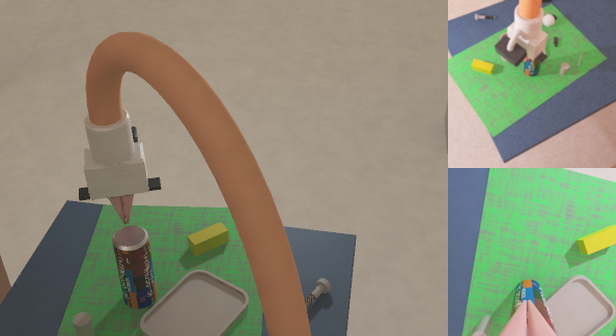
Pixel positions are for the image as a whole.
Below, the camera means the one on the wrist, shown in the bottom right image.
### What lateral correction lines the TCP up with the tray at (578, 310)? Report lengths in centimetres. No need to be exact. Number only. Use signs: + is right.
10

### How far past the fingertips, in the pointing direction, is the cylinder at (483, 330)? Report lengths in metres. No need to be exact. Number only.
0.08

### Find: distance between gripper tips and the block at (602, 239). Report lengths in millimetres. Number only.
163

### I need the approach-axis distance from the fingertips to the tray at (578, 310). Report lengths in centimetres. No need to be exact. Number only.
12

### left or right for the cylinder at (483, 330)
left

